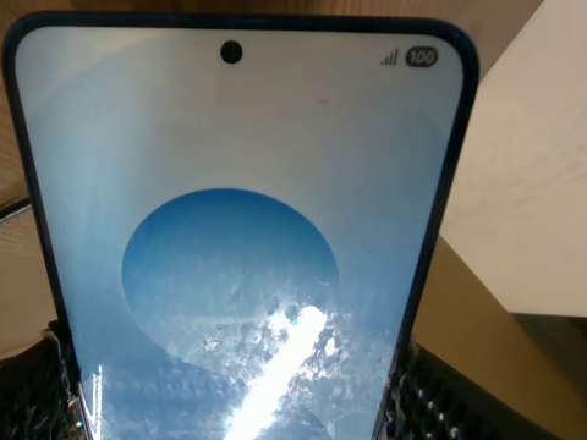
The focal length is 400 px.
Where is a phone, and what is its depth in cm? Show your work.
Position in the image: (240, 141)
Edges: (38, 225), (438, 228)
Apparent span = √((438 - 38)² + (228 - 225)²) = 400 px
Physical span ≈ 7.8 cm
Distance = focal length · physical span / apparent span = 400 · 7.8 / 400 = 7.8 cm
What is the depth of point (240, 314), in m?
0.085
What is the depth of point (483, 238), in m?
0.746
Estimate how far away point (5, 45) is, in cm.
6.6
